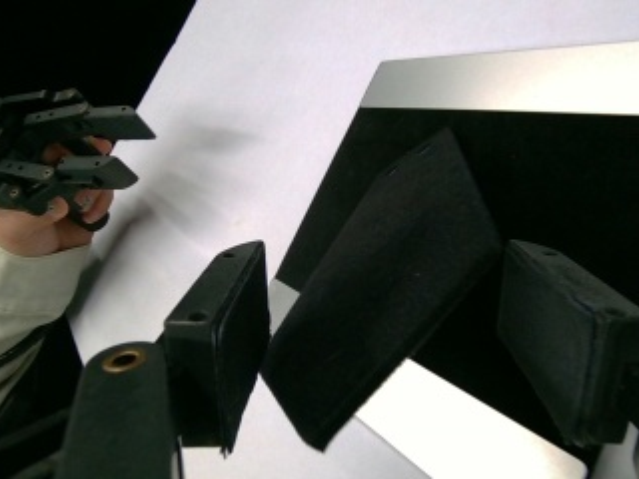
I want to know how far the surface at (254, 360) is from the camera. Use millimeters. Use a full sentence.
The surface at (254, 360) has a depth from the camera of 91 millimeters.

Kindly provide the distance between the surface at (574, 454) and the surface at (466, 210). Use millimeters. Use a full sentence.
Measured in 3D, the distance from the surface at (574, 454) to the surface at (466, 210) is 76 millimeters.

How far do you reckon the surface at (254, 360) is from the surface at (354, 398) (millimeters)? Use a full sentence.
The estimated distance from the surface at (354, 398) to the surface at (254, 360) is 24 millimeters.

